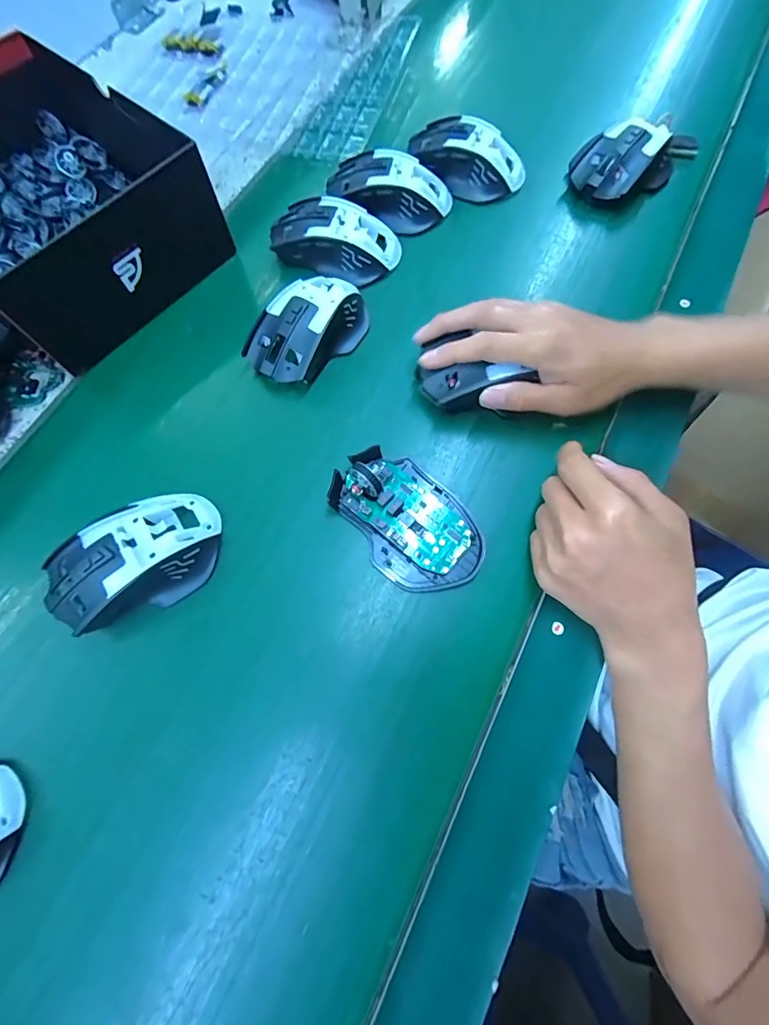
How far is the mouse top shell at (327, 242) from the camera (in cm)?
38.1
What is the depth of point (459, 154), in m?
0.398
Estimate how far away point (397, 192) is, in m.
0.385
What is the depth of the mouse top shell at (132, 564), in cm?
29.0
